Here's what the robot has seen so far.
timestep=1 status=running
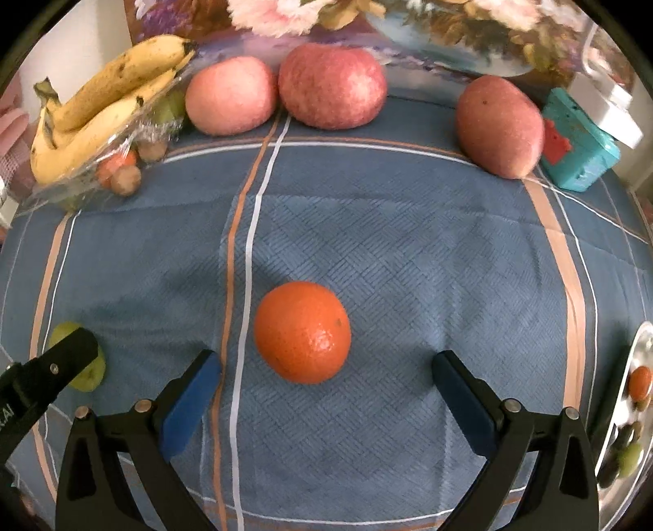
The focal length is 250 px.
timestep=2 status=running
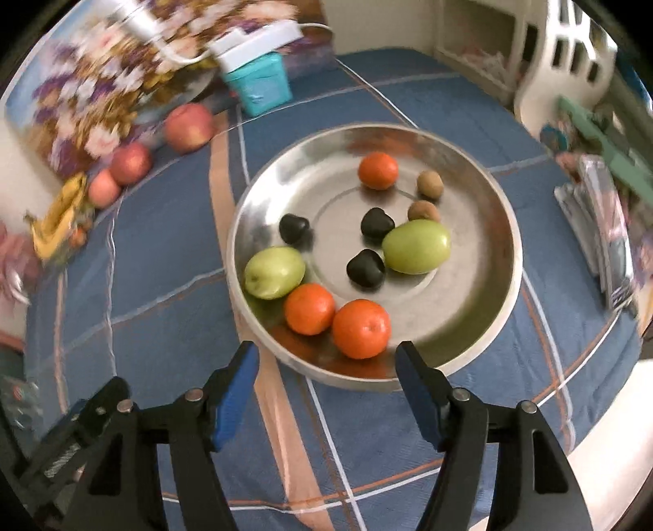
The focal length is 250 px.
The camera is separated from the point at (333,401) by 0.168 meters.
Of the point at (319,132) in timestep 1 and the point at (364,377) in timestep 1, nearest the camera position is the point at (364,377) in timestep 1.
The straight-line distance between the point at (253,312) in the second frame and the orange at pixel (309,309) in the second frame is 0.040 meters.
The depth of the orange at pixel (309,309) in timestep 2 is 0.166 meters.
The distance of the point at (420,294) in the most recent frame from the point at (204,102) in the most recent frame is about 0.434 meters.
